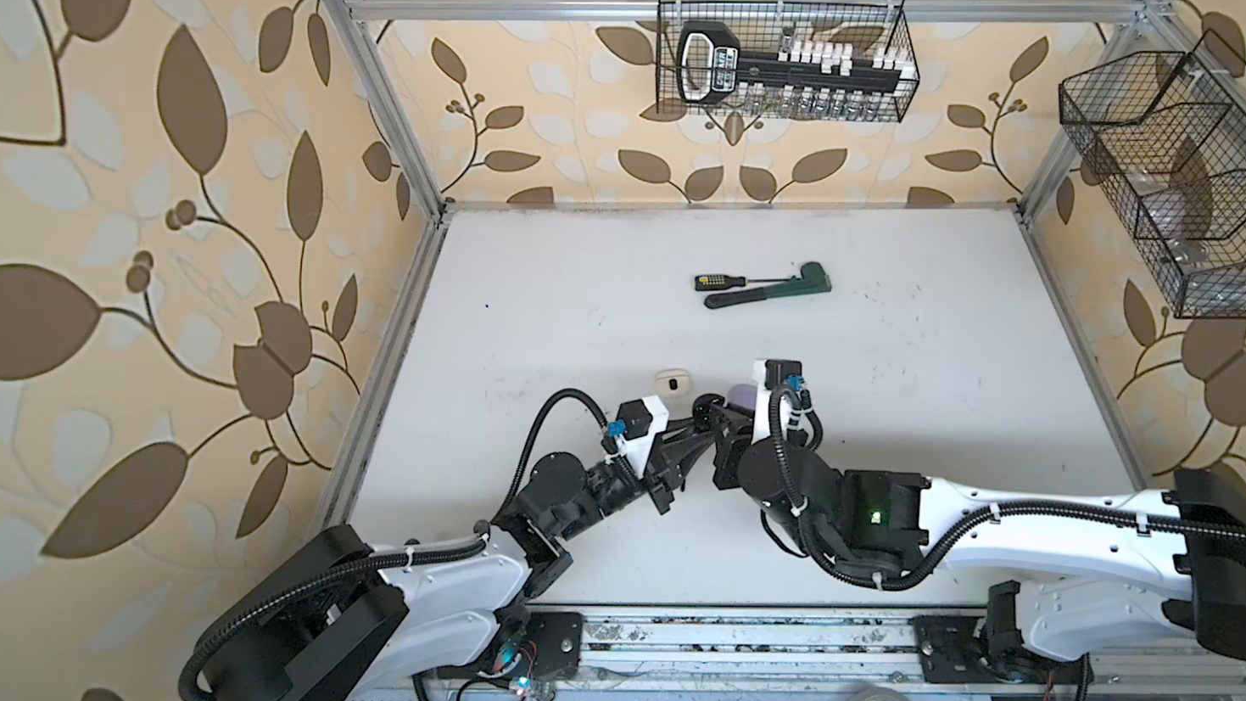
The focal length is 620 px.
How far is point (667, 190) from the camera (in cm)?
123.5
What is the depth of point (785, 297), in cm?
108.6
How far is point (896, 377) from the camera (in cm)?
99.3
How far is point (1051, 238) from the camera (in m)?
1.220
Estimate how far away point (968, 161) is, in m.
1.177
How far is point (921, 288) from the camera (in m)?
1.102
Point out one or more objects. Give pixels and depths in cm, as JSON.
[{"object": "back wire basket", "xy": [828, 63], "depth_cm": 82.6}, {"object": "black tool set in basket", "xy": [812, 74], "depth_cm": 83.8}, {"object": "green handled tool", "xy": [812, 278], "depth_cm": 110.4}, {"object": "side wire basket", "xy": [1165, 134], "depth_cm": 86.7}]
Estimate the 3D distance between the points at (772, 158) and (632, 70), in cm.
31.2
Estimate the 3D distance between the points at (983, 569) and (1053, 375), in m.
0.592
